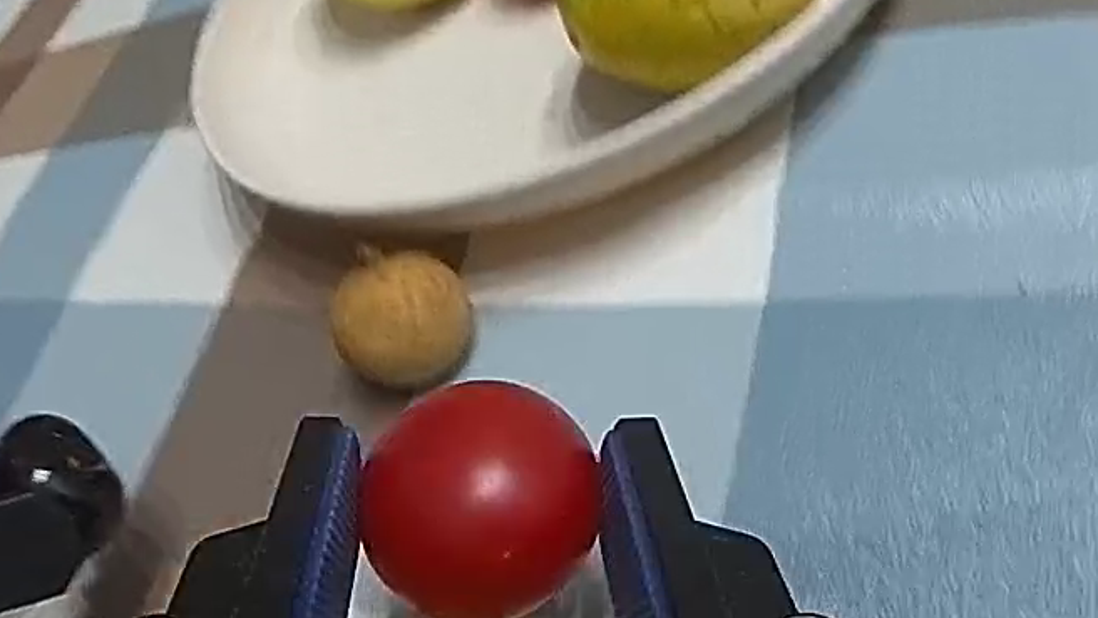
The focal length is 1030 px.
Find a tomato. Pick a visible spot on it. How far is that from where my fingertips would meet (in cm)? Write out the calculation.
Where the fingertips would meet: at (484, 483), depth ≈ 12.9 cm
Tomato: at (477, 488), depth ≈ 11.5 cm
Ahead = object depth − fingertip depth = 11.5 − 12.9 = -1.4 cm
Right of the fingertips ≈ -0.1 cm
Down from the fingertips ≈ -0.3 cm
Straight-line distance = √(ahead² + right² + down²) = √((-1.4)² + (-0.1)² + (-0.3)²) = 1.4 cm
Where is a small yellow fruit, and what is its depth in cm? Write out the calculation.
Pixel: (404, 314)
Edge pixels: (330, 318), (472, 323)
Apparent size = √((472 − 330)² + (323 − 318)²) = 142 px
True size ≈ 2.6 cm
Distance = focal length × true size ÷ apparent size = 1030 × 2.6 ÷ 142 = 18.9 cm
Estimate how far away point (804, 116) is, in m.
0.19
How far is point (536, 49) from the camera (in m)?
0.24
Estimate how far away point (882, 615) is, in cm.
12.7
